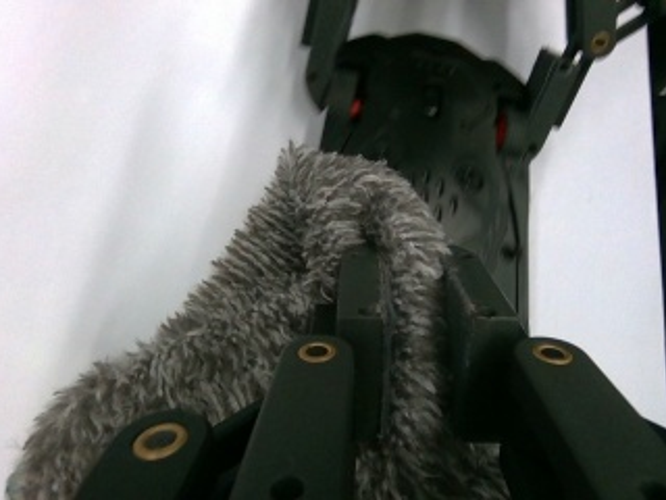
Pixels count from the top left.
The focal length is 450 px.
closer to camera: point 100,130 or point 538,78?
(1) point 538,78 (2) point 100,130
(1)
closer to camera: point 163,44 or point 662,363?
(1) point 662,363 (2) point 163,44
(1)
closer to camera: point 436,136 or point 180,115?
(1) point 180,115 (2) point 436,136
(2)
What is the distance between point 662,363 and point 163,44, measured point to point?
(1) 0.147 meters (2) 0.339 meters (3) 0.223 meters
(3)
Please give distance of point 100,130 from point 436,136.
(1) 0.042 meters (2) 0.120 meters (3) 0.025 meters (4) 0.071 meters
(2)
